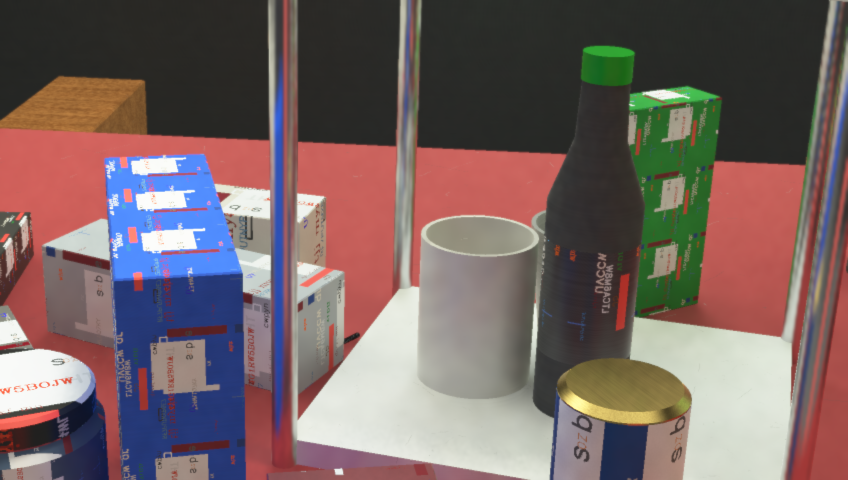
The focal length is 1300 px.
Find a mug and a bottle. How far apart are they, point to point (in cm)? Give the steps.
Mug: pixel (476, 306), depth ≈ 82.2 cm
Bottle: pixel (591, 232), depth ≈ 77.4 cm
Offset across the image ≈ 8.1 cm
Depth offset = 82.2 - 77.4 = 4.8 cm
Straight-line distance = sqrt(offset across the image^2 + depth offset^2) = sqrt(8.1^2 + 4.8^2) = 9.4 cm
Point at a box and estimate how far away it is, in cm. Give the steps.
Location: (175, 321)
Edges: (113, 322), (243, 315)
Size in pixels = sqrt((243 - 113)^2 + (322 - 315)^2) = 130 px
True size ≈ 5.5 cm
Depth = focal length * true size / size in pixels = 1300 * 5.5 / 130 = 55.0 cm
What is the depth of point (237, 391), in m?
0.574
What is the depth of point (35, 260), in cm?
108.7
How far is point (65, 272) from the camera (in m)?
0.931
